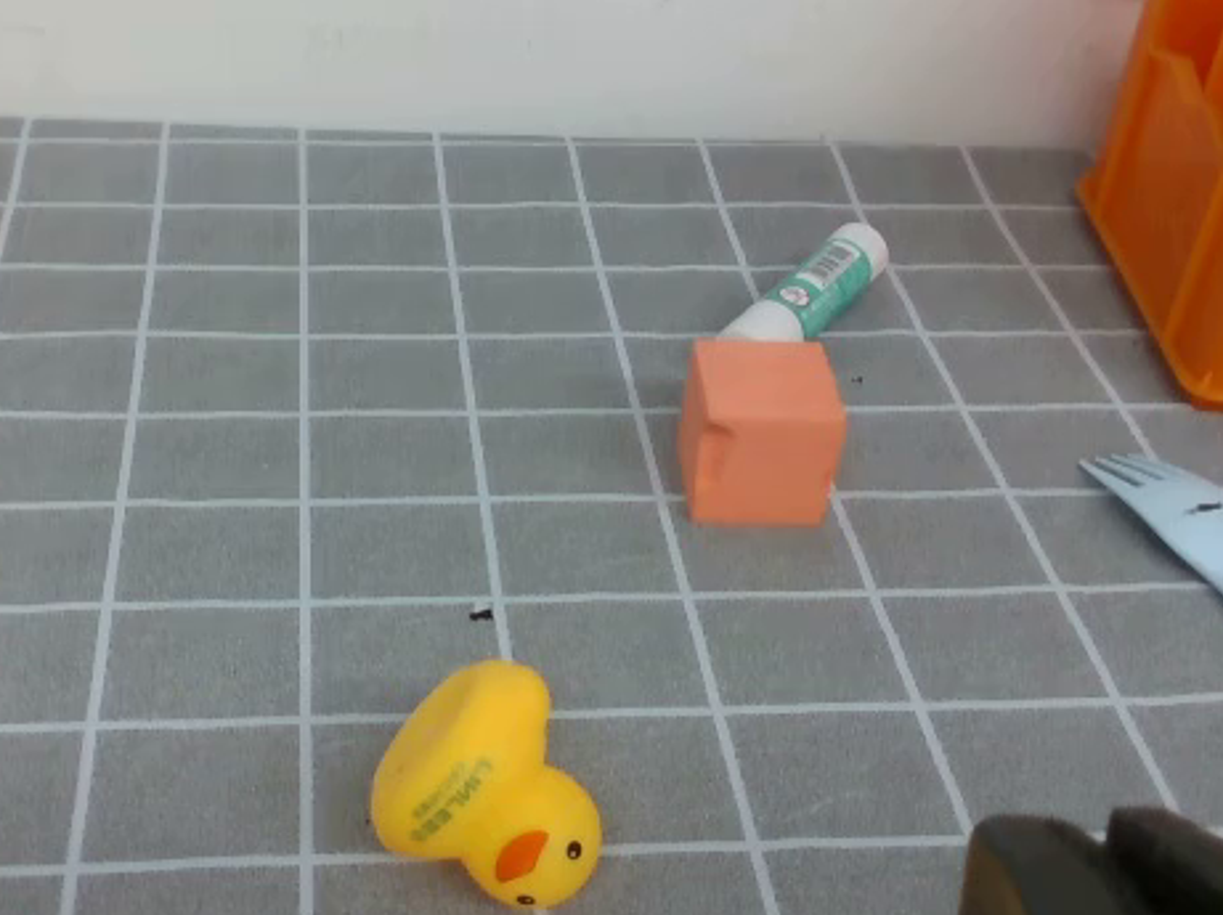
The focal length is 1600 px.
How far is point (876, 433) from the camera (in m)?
0.478
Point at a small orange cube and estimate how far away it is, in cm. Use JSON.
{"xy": [762, 438], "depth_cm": 42.4}
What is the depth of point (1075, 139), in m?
0.627
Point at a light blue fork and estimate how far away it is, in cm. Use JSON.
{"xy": [1187, 507], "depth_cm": 44.7}
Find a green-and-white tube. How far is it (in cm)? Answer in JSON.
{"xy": [831, 279], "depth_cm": 51.3}
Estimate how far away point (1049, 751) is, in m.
0.384
